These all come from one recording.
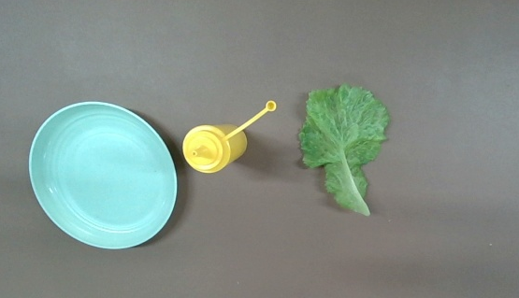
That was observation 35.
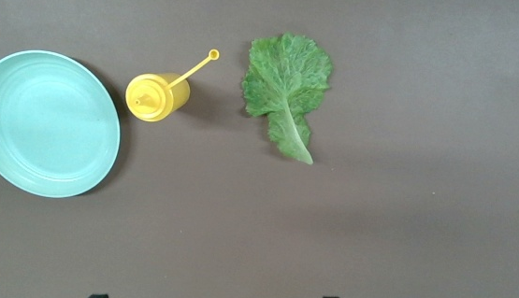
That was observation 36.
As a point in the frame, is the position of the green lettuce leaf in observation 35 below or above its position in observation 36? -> below
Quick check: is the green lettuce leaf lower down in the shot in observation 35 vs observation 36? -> yes
